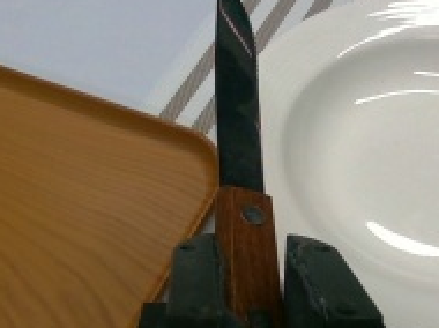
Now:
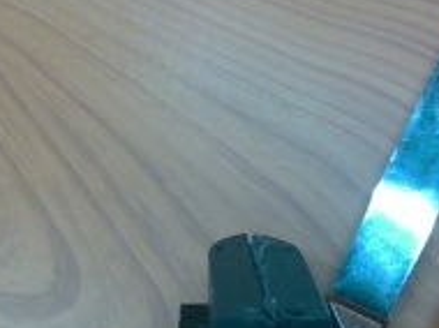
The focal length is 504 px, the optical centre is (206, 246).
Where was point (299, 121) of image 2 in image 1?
[83, 236]
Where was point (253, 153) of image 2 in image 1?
[60, 253]
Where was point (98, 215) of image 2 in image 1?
out of view
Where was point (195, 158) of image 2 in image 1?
[33, 257]
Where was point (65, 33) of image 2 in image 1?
out of view
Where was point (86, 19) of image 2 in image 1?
out of view
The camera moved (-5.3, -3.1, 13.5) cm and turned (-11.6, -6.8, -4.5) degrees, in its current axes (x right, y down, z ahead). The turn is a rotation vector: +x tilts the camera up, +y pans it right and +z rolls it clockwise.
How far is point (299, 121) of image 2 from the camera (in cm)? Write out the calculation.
In image 1: (83, 236)
Lens distortion: small
Without the rotation = (83, 236) rotated by (11.6, 6.8, 4.5) degrees = (148, 126)
Parallax in x = 148 - 299 = -151 px
Pixels from centre = 148 - 206 = -58 px
Depth = (focal length × move right - pixels from centre × move ahead) / parallax = (504 × (-5.3) - (-58) × 13.5) / (-151) = (-2671.2 - (-783)) / (-151) = -1888.2 / (-151) = 12.5 cm
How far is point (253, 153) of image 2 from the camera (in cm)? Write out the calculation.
In image 1: (60, 253)
Lens distortion: small
Without the rotation = (60, 253) rotated by (11.6, 6.8, 4.5) degrees = (125, 142)
Parallax in x = 125 - 253 = -128 px
Pixels from centre = 125 - 206 = -81 px
Depth = (focal length × move right - pixels from centre × move ahead) / parallax = (504 × (-5.3) - (-81) × 13.5) / (-128) = (-2671.2 - (-1093.5)) / (-128) = -1577.7 / (-128) = 12.3 cm
